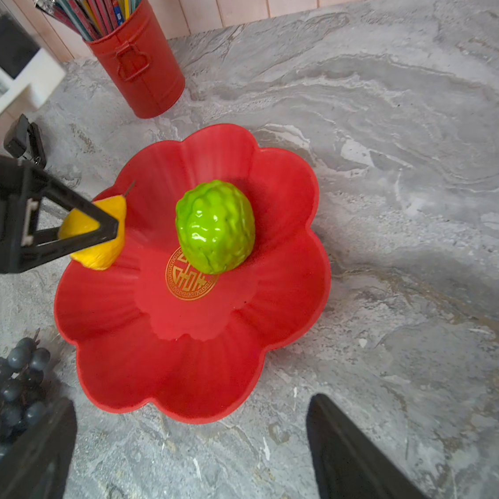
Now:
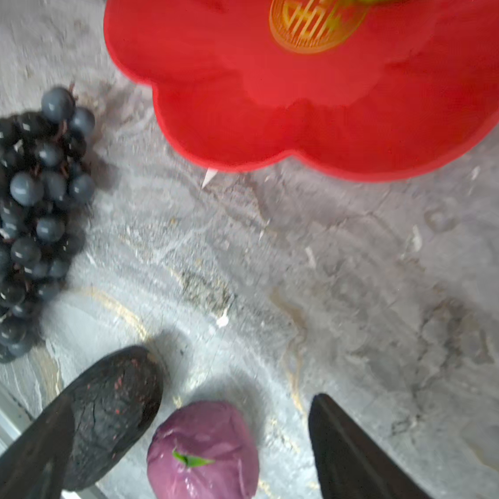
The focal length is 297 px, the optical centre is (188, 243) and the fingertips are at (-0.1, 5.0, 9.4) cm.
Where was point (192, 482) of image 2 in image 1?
out of view
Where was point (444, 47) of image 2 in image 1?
[261, 301]
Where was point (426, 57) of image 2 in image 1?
[252, 307]
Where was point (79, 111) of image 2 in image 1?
[37, 354]
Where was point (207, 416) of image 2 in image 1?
out of view
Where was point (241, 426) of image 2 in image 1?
out of view
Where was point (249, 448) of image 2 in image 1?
out of view
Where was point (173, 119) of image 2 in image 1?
[89, 369]
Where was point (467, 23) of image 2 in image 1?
[269, 288]
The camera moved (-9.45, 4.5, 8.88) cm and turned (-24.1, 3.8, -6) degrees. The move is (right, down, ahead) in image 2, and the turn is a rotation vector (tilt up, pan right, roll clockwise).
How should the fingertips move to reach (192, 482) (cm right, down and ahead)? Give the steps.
In image 1: out of view, so can't triangulate
Estimated depth: about 13.5 cm
Right of the camera: about 0.2 cm
Down from the camera: about 10.2 cm
Offset = (right, down, depth) - fingertips = (0.2, 10.2, 13.5) - (-0.1, 5.0, 9.4) = (0.3, 5.2, 4.1) cm
Between the fingers? no
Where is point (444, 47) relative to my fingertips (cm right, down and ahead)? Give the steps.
In image 1: (261, 301)
Lens distortion: small
With the camera's turn undone = (261, 301) rotated by (24.1, -3.8, 6) degrees = (241, 181)
Shift in x = 241 - 444 = -203 px
Pixels from centre = 241 - 188 = 53 px
Depth = (focal length * move right - pixels from centre * move ahead) / shift = (297 * (-9.45) - 53 * 8.88) / (-203) = (-2806.65 - 470.64) / (-203) = -3277.29 / (-203) = 16.1 cm
Right of the camera: about 14.0 cm
Down from the camera: about -9.9 cm
Offset = (right, down, depth) - fingertips = (14.0, -9.9, 16.1) - (-0.1, 5.0, 9.4) = (14.1, -14.9, 6.7) cm
Between the fingers? no
